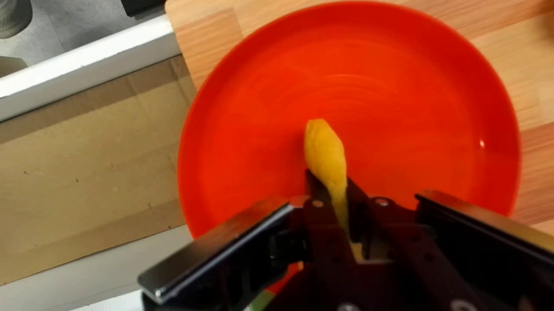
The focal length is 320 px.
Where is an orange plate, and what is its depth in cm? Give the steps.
Pixel: (360, 64)
Edges: (185, 125), (510, 102)
Span in the image = √((510 − 185)² + (125 − 102)²) = 326 px
Physical span ≈ 16.7 cm
Depth = focal length × physical span / span in the image = 320 × 16.7 / 326 = 16.4 cm
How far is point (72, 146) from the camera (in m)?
0.297
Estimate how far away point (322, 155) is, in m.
0.149
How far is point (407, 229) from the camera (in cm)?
10.1
